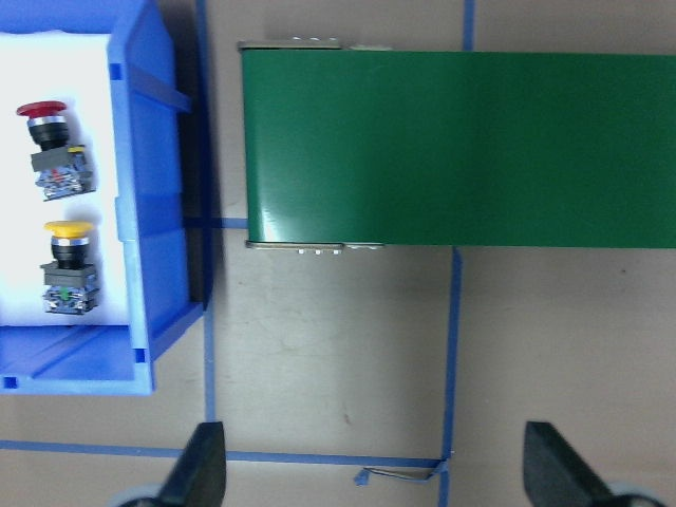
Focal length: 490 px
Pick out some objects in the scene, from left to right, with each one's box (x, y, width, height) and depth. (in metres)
- blue plastic bin: [0, 0, 202, 395], 0.379 m
- green conveyor belt: [242, 50, 434, 198], 0.387 m

